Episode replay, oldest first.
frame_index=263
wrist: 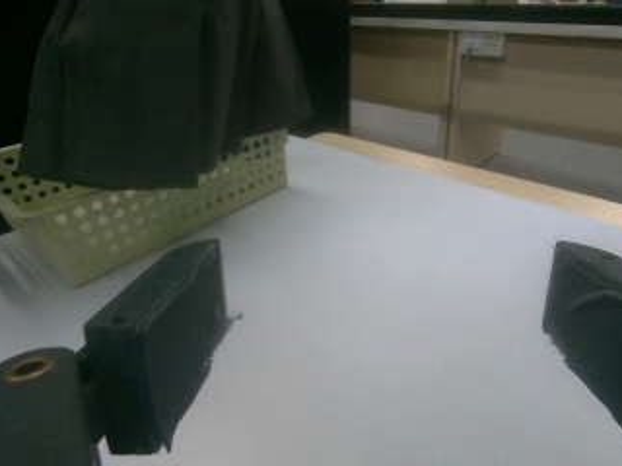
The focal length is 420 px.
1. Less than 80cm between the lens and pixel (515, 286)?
yes
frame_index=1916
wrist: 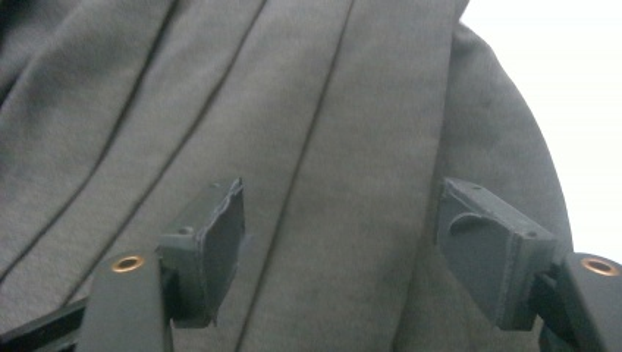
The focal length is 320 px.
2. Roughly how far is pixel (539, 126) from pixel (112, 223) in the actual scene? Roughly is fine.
About 24cm apart.
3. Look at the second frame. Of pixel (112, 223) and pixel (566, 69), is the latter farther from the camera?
yes
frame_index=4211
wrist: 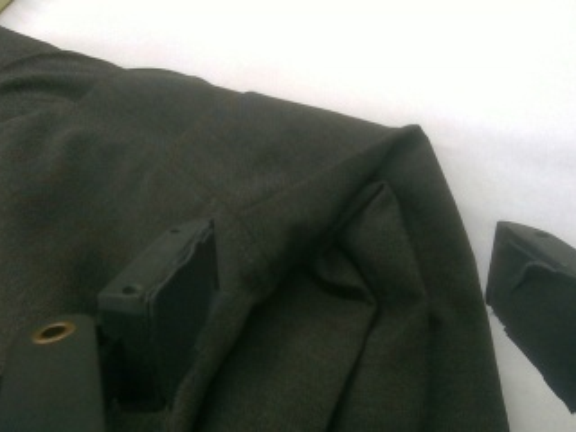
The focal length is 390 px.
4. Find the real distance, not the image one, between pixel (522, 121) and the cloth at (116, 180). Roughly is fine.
It's about 20cm.
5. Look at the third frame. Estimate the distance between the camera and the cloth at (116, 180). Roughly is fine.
Estimated at 16cm.
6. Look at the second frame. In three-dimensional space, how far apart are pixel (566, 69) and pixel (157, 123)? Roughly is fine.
They're about 25cm apart.
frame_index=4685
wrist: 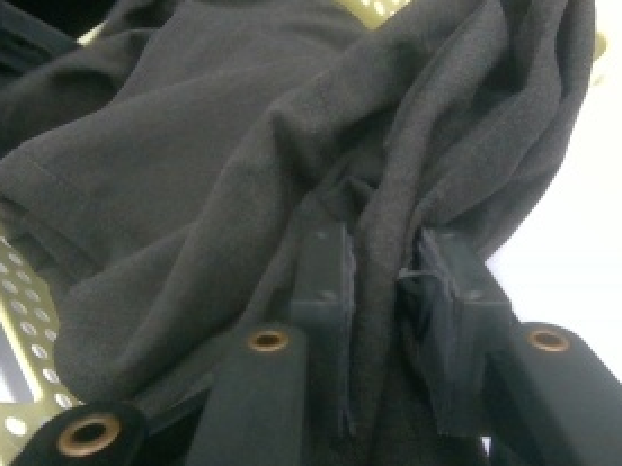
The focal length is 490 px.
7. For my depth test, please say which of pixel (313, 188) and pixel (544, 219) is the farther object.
Pixel (544, 219), it's more distant.
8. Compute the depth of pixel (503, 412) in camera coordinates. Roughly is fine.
7cm or so.
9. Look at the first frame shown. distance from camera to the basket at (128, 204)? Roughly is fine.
Looks like 41cm.
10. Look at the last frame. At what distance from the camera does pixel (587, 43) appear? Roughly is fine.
It's roughly 12cm from the lens.
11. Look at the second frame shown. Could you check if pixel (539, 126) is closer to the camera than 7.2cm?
no
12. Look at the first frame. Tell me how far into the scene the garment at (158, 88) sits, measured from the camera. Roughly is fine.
It's 36cm away.
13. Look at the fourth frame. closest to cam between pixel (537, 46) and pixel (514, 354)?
pixel (514, 354)
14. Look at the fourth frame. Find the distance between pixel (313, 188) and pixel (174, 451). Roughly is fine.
Just about 9cm.
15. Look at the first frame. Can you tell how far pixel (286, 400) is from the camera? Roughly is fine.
Somewhere near 27cm.
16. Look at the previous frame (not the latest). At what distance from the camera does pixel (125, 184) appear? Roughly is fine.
About 16cm from the camera.
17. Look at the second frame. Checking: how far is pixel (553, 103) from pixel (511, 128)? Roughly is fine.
Somewhere around 4cm.
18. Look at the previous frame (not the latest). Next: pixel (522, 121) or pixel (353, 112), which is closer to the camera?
That's pixel (522, 121).
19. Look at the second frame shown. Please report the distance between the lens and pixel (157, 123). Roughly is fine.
It's about 18cm away.
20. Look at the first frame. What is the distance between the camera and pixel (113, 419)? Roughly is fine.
Roughly 7cm from the viewpoint.
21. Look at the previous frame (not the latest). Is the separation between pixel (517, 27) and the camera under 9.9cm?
no
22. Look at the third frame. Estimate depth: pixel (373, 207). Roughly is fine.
It's 15cm away.
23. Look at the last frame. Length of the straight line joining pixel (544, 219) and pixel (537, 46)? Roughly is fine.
Close to 15cm.
